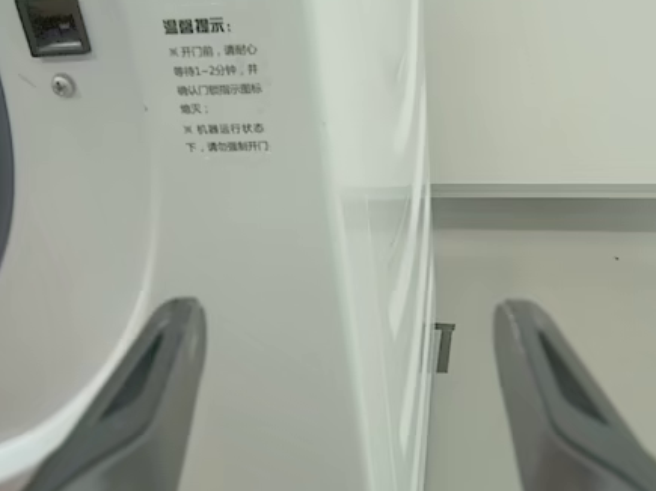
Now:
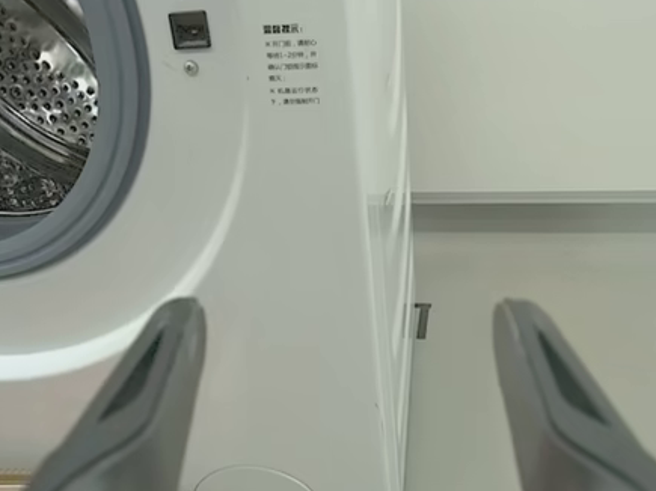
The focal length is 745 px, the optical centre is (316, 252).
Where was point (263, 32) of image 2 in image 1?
[164, 32]
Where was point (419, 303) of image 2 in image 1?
[441, 324]
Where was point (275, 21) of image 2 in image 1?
[183, 14]
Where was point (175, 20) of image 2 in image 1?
[28, 8]
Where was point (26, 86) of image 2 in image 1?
out of view
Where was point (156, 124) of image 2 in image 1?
[22, 168]
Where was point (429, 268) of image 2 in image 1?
[452, 278]
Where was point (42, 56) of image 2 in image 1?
out of view
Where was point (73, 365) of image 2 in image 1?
out of view
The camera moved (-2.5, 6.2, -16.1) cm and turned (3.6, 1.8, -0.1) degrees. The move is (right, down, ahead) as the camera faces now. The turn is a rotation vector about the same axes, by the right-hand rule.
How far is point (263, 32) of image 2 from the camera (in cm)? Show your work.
Same point in image 1: (164, 32)
Lens distortion: small
With the camera's turn undone = (164, 32) rotated by (-3.6, -1.8, 0.1) degrees = (142, 80)
Parallax in x = 142 - 263 = -121 px
Pixels from centre = 142 - 316 = -174 px
Depth = (focal length × move right - pixels from centre × move ahead) / parallax = (745 × (-2.5) - (-174) × (-16.1)) / (-121) = (-1862.5 - 2801.4) / (-121) = -4663.9 / (-121) = 38.5 cm
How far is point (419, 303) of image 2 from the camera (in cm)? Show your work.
Same point in image 1: (441, 324)
Lens distortion: small
With the camera's turn undone = (441, 324) rotated by (-3.6, -1.8, 0.1) degrees = (418, 371)
Parallax in y = 371 - 303 = 68 px
Pixels from centre = 371 - 252 = 119 px
Depth = (focal length × move down - pixels from centre × move ahead) / parallax = (745 × 6.2 - 119 × (-16.1)) / 68 = (4619 - (-1915.9)) / 68 = 6534.9 / 68 = 96.1 cm
